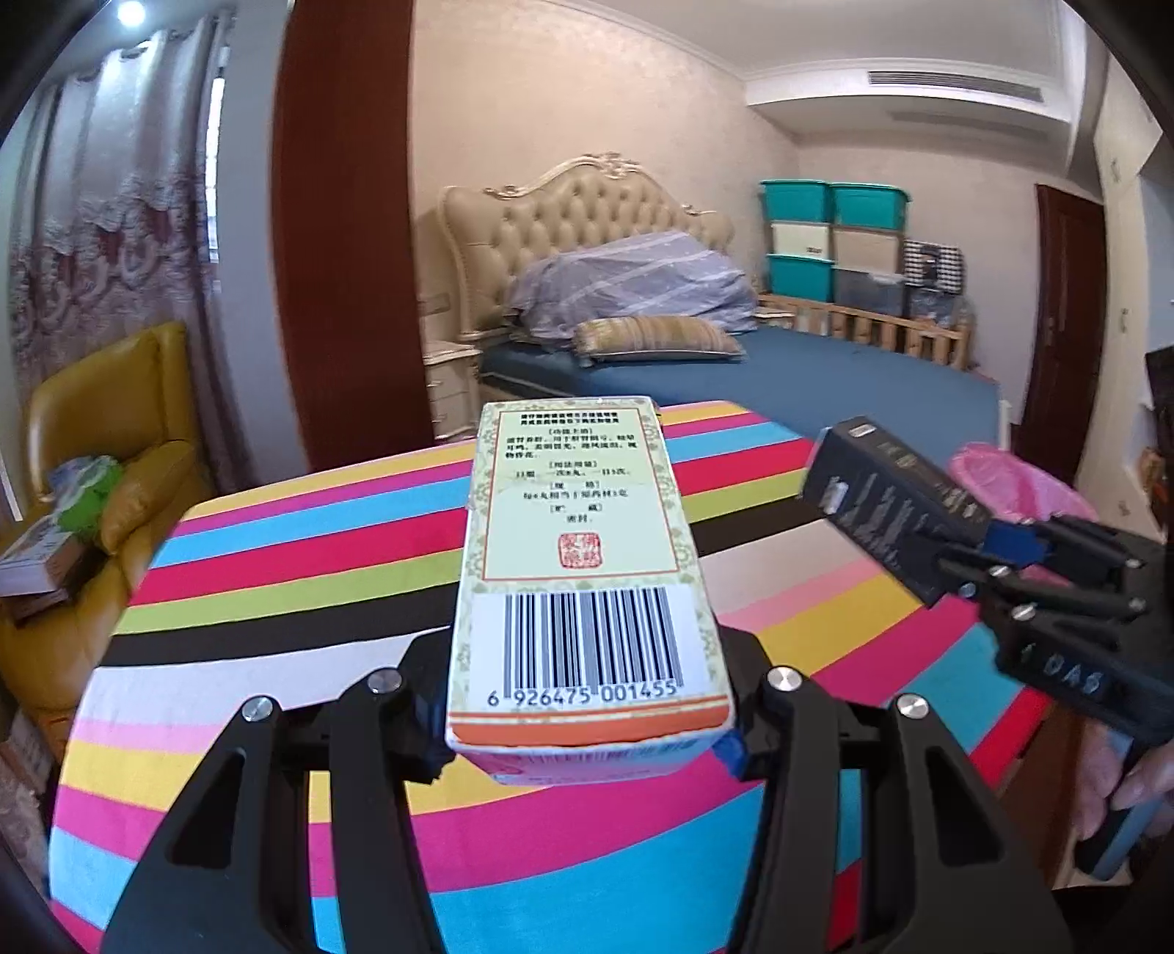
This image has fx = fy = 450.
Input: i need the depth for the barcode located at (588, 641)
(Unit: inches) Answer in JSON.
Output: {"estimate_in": 3.1}
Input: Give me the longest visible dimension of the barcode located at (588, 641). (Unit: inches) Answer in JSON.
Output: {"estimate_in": 1.2}
